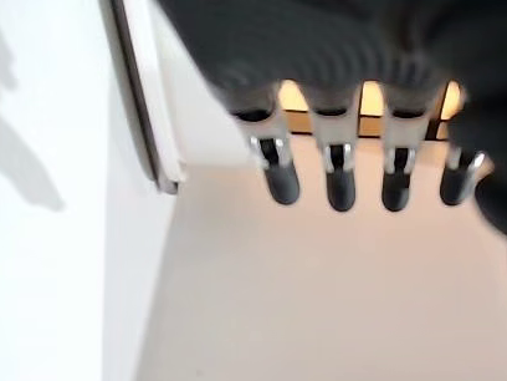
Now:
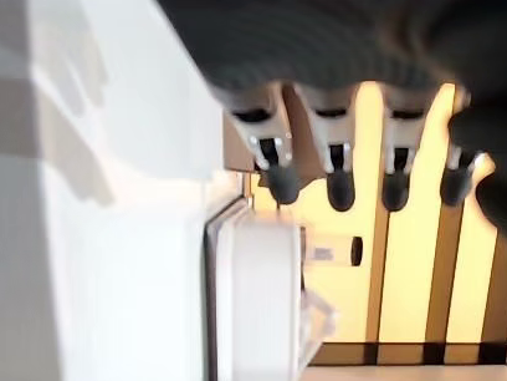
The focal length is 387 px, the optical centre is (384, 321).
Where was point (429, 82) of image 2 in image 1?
on the gripper
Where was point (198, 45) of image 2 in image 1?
on the gripper
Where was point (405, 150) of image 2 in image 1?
on the gripper
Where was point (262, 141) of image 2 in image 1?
on the gripper
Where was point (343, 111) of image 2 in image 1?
on the gripper
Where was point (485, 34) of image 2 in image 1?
on the gripper
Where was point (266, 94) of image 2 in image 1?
on the gripper
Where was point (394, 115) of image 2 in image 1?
on the gripper
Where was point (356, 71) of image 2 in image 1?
on the gripper
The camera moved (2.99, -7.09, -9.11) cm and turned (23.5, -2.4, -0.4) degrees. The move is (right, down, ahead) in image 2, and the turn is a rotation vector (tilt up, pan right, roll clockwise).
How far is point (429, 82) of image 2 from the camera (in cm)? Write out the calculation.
Match in image 1: it moves with the camera, so can't triangulate
Depth by eye ≈ 9.5 cm
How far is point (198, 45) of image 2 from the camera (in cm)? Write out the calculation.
Match in image 1: it moves with the camera, so can't triangulate
Depth by eye ≈ 7.5 cm
